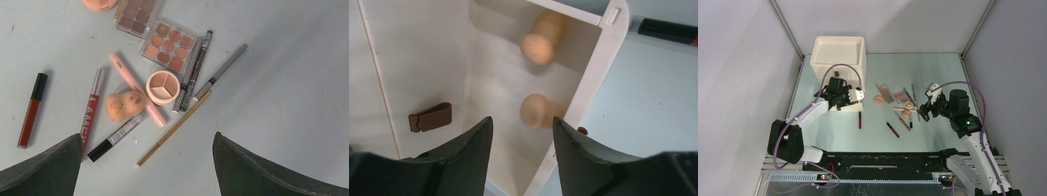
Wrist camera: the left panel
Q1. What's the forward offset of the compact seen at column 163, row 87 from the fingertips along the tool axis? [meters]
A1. 0.168 meters.

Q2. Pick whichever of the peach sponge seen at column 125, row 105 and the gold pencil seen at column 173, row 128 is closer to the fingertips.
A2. The peach sponge.

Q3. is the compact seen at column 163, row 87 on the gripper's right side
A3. Yes.

